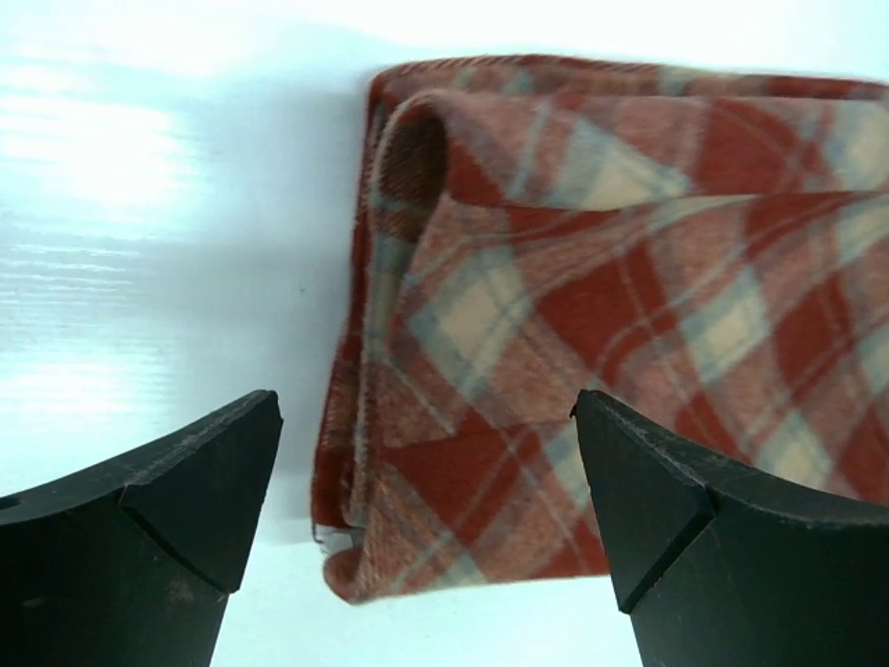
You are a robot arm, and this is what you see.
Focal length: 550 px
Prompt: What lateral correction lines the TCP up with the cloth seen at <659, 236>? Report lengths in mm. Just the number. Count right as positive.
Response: 91

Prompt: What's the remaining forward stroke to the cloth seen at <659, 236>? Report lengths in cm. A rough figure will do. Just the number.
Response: 9

